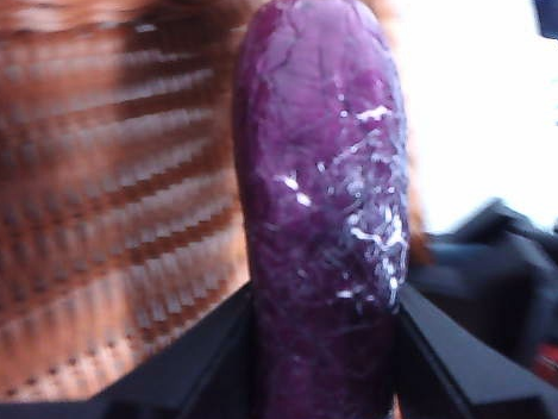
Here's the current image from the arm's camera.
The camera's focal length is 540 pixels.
Question: camera to the spot at pixel (232, 332) distance pls
Use centimeters. No need to be exact. Return JSON.
Answer: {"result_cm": 10}

Question: camera to the spot at pixel (77, 118) distance pls
Use centimeters. No need to be exact. Return JSON.
Answer: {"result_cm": 19}

Question: camera to the spot at pixel (111, 99) distance pls
Use centimeters. No need to be exact. Return JSON.
Answer: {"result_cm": 20}

Question: camera to the spot at pixel (248, 13) distance pls
Use centimeters. No need to be exact. Return JSON.
Answer: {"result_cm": 22}

Question: camera to the spot at pixel (468, 366) distance pls
Use centimeters. No need to be exact. Return JSON.
Answer: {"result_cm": 9}

Question: camera to the spot at pixel (303, 60) distance pls
Use centimeters. No need to be exact. Return JSON.
Answer: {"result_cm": 9}

Question: Camera distance of the spot at pixel (283, 254)? Use centimeters. No need to be exact. Return JSON.
Answer: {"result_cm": 10}

Question: Say how far the spot at pixel (283, 254) is from the spot at pixel (468, 366). Use centimeters. No need to be exact. Return JSON.
Answer: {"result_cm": 4}

